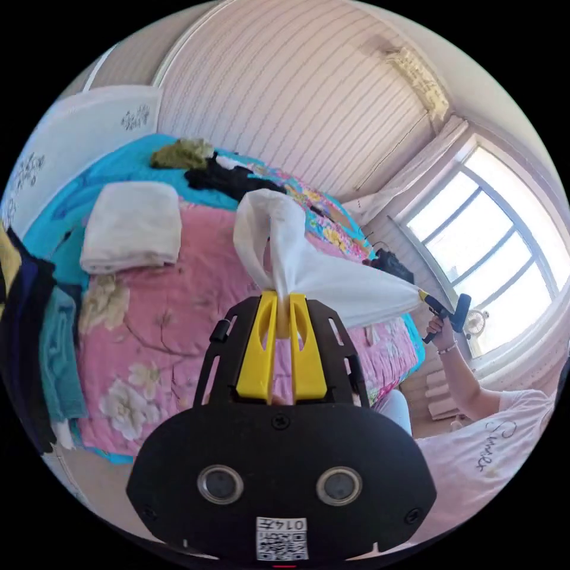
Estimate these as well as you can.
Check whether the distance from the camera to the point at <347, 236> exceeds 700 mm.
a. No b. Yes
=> b. Yes
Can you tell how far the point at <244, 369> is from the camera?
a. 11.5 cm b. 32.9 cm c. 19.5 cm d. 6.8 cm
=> d. 6.8 cm
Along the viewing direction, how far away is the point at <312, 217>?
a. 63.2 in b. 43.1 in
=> b. 43.1 in
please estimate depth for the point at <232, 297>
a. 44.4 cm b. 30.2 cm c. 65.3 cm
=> a. 44.4 cm
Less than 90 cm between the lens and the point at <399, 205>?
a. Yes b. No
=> b. No
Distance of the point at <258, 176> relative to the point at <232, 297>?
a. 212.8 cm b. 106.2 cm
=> b. 106.2 cm
